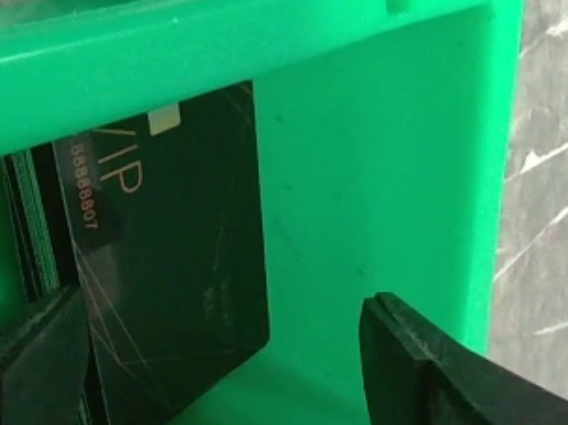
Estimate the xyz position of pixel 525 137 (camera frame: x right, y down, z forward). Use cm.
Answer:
(10.4, -3.2, 32.2)

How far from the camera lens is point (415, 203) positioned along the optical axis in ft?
0.47

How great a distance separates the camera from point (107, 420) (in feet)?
0.54

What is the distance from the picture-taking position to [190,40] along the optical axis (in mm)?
79

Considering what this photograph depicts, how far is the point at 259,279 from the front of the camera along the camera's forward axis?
7.38 inches

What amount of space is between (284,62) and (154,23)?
0.065 feet

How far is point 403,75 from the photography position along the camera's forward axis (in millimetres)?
134

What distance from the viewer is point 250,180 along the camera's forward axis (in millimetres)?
174

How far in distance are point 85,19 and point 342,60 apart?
0.08m

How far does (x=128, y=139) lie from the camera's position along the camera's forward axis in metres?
0.15

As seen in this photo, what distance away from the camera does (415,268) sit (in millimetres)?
150

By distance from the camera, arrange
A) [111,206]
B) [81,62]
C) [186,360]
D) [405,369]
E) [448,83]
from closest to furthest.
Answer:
[81,62] → [405,369] → [448,83] → [111,206] → [186,360]

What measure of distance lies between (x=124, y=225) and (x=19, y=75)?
0.292ft

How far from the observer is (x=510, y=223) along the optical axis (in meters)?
0.34

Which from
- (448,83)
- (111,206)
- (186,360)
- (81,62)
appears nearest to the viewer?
(81,62)

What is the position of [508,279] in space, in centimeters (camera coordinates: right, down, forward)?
(10.5, 3.2, 35.0)

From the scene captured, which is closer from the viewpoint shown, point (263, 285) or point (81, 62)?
point (81, 62)

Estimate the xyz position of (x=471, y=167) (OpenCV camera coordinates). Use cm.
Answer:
(3.3, -0.8, 13.3)

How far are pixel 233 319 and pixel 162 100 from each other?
4.46 inches

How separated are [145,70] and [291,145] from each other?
8.9cm

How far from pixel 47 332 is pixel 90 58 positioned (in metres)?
0.06

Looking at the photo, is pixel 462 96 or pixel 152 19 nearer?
pixel 152 19

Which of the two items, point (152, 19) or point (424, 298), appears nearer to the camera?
point (152, 19)
